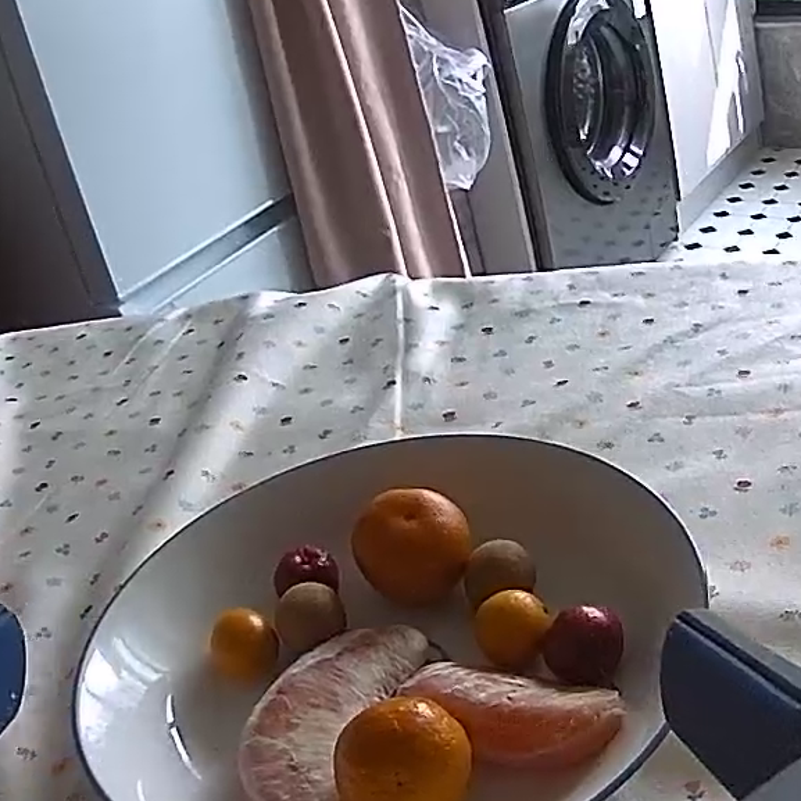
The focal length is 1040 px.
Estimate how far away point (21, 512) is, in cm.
51.4
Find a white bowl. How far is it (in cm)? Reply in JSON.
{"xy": [157, 714], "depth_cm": 33.7}
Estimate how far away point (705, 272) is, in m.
0.563
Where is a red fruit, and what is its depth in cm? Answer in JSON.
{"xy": [582, 644], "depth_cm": 30.8}
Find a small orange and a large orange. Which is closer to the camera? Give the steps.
Small orange: pixel (404, 751), depth ≈ 26.9 cm
Large orange: pixel (412, 539), depth ≈ 35.8 cm
Compare the depths: 26.9 < 35.8
Closer: small orange
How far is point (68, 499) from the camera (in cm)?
51.6
